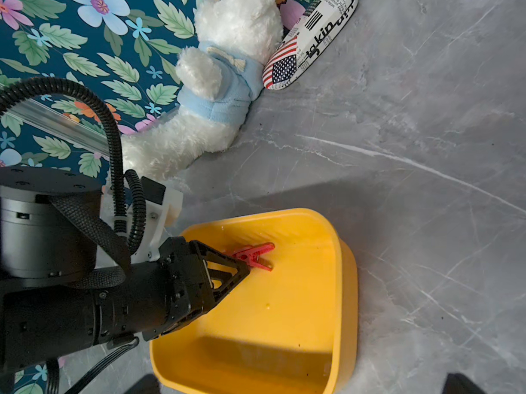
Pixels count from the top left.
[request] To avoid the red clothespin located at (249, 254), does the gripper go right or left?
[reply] right
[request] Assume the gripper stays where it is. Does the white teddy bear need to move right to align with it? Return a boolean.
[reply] true
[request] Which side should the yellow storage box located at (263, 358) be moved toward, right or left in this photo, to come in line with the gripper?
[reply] right
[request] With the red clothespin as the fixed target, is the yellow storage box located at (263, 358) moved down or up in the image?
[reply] up
